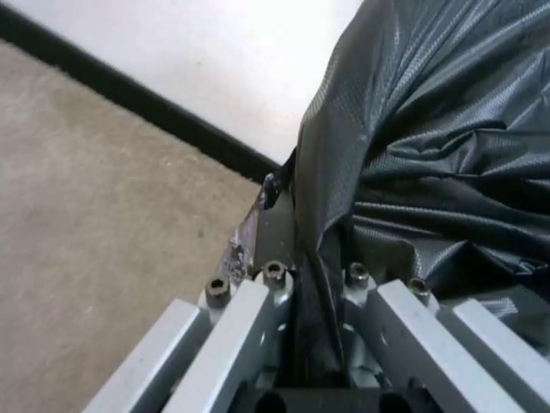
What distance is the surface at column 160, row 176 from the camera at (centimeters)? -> I'd say 49.6 centimeters.
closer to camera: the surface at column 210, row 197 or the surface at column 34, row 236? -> Looks like the surface at column 34, row 236.
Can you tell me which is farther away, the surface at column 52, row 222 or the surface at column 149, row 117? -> The surface at column 149, row 117 is more distant.
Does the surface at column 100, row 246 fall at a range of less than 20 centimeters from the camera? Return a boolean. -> false
